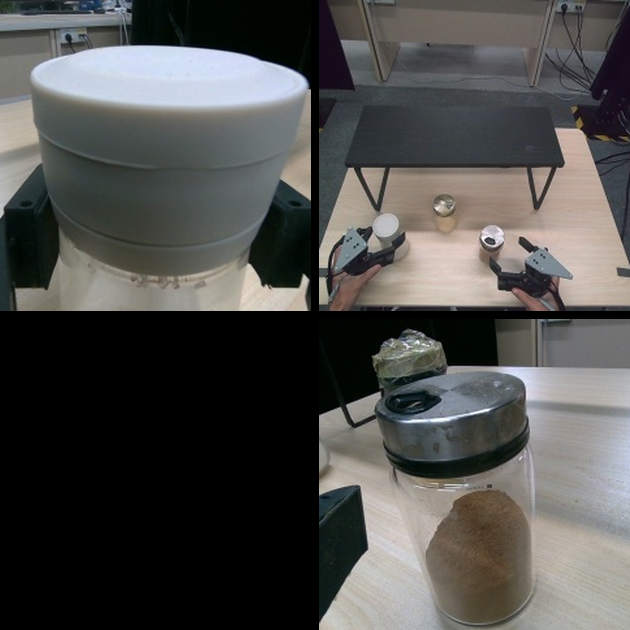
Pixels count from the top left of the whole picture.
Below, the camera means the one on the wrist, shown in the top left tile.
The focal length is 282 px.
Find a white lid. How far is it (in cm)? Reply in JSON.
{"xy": [165, 129], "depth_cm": 4.3}
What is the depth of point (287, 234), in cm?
6.8
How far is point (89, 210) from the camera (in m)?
0.057
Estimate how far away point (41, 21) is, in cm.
151.8
